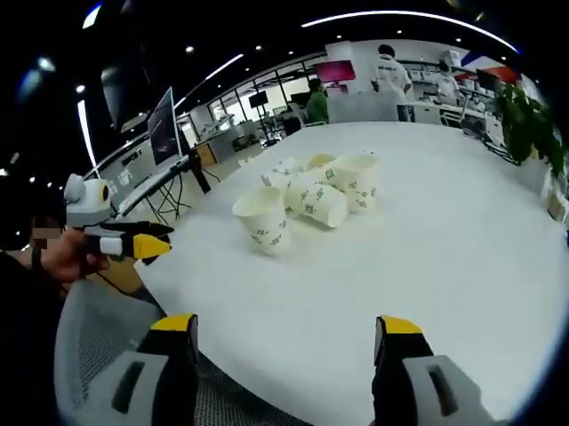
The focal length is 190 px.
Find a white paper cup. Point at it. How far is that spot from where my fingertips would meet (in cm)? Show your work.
Where the fingertips would meet: pixel (300, 302), depth ≈ 12.8 cm
White paper cup: pixel (323, 203), depth ≈ 26.4 cm
Forward = object depth − fingertip depth = 26.4 − 12.8 = 13.6 cm
Right of the fingertips ≈ 4.3 cm
Down from the fingertips ≈ -8.8 cm
Distance = √(forward² + right² + down²) = √(13.6² + 4.3² + (-8.8)²) = 16.8 cm
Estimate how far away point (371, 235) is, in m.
0.251
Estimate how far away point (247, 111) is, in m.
4.629
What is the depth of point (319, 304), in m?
0.195
